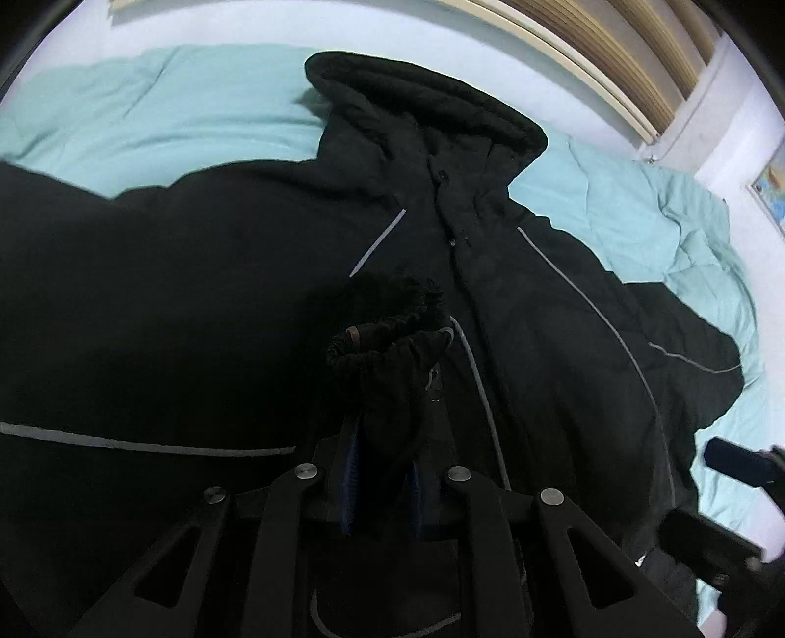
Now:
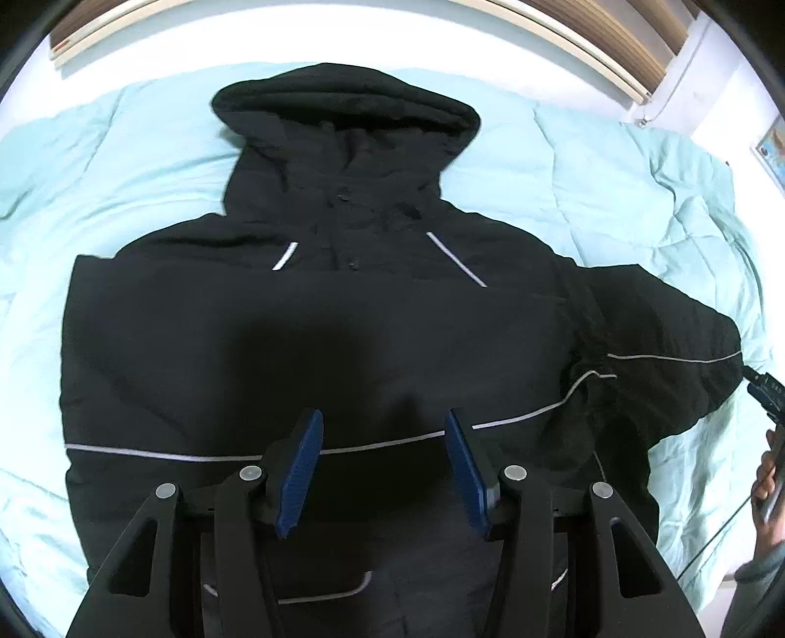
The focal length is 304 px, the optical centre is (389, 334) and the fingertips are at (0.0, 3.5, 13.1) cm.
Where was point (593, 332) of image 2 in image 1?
[646, 333]
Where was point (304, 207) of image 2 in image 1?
[410, 180]
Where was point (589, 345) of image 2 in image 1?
[647, 342]
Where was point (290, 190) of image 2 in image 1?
[396, 159]
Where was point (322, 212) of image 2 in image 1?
[427, 188]
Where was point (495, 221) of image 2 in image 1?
[556, 229]
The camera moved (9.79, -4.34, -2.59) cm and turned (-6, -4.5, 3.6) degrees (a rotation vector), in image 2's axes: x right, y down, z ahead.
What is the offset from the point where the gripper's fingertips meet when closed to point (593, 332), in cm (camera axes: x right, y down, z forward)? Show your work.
Match in image 1: (646, 333)
Lens distortion: too large to triangulate
Depth by eye ≈ 24.3 cm
Right of the camera ≈ 19.6 cm
Down from the camera ≈ -0.2 cm
From the fingertips = (right, down, depth) − fingertips = (19.6, -0.2, 24.3) − (0.0, 3.5, 13.1) = (19.6, -3.7, 11.2) cm
Between the fingers? no
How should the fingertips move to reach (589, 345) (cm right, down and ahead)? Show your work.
Match in image 1: (647, 342)
Lens distortion: too large to triangulate
Depth by eye ≈ 23.2 cm
Right of the camera ≈ 18.2 cm
Down from the camera ≈ 1.0 cm
From the fingertips = (right, down, depth) − fingertips = (18.2, 1.0, 23.2) − (0.0, 3.5, 13.1) = (18.2, -2.5, 10.1) cm
Between the fingers? no
